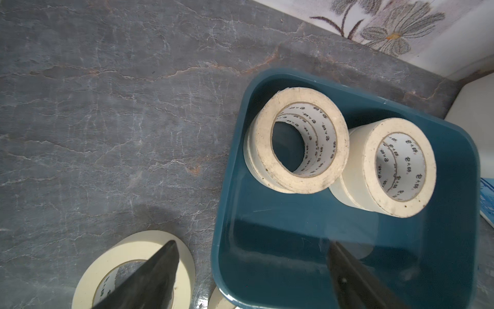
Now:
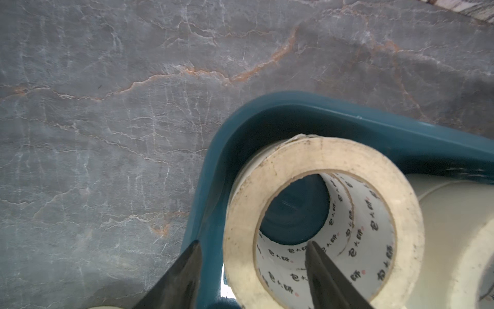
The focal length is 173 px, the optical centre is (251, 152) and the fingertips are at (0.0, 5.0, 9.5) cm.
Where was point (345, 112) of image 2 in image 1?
[308, 78]
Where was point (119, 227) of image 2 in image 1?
[163, 168]
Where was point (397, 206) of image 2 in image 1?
[335, 120]
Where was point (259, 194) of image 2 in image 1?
[272, 111]
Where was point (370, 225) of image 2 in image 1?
[325, 139]
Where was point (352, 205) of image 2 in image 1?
[316, 136]
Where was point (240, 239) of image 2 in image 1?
[264, 133]
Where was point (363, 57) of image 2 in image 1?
[316, 64]
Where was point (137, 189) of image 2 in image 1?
[178, 141]
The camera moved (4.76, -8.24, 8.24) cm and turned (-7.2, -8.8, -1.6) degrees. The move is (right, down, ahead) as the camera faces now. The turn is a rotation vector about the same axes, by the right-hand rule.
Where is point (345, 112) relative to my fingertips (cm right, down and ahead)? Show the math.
In image 1: (308, 78)
Lens distortion: small, but non-square pixels can throw off triangulation
Depth ≈ 9.8 cm
Right of the camera ≈ 5.4 cm
Down from the camera ≈ -2.1 cm
Offset = (right, down, depth) − fingertips = (5.4, -2.1, 9.8) − (0.0, 5.0, 9.5) = (5.4, -7.1, 0.3) cm
Between the fingers? no
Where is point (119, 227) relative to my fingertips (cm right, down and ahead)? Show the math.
In image 1: (163, 168)
Lens distortion: small
With the camera's turn undone = (163, 168) rotated by (7.2, 8.8, 1.6) degrees = (194, 144)
Parallax in y = 144 − 227 = -83 px
Pixels from centre = 144 − 152 = -8 px
Depth = (focal length × move down − pixels from centre × move ahead) ÷ parallax = (173 × (-8.24) − (-8) × 8.24) ÷ (-83) = (-1425.52 − (-65.92)) ÷ (-83) = -1359.6 ÷ (-83) = 16.4 cm
Right of the camera ≈ -12.6 cm
Down from the camera ≈ 6.7 cm
Offset = (right, down, depth) − fingertips = (-12.6, 6.7, 16.4) − (0.0, 5.0, 9.5) = (-12.6, 1.7, 6.9) cm
Between the fingers? no
